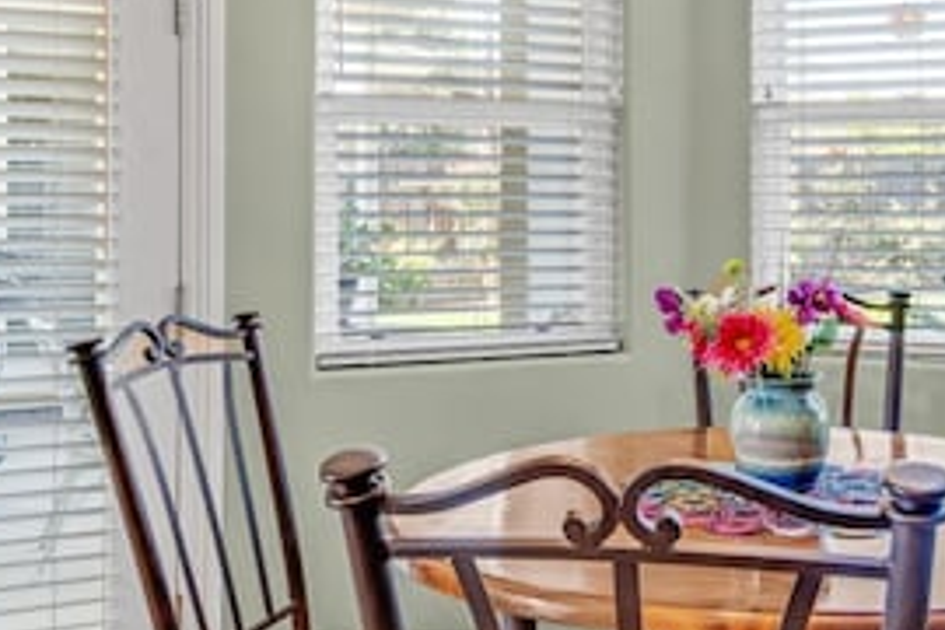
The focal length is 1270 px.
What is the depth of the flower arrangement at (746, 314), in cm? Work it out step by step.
Endpoints: (656, 289), (865, 325)
Actual size ~ 30.0 cm
Size in the image = sqrt((865 - 656)**2 + (325 - 289)**2) = 212 px
Distance = focal length * actual size / size in the image = 1270 * 30.0 / 212 = 179.7 cm
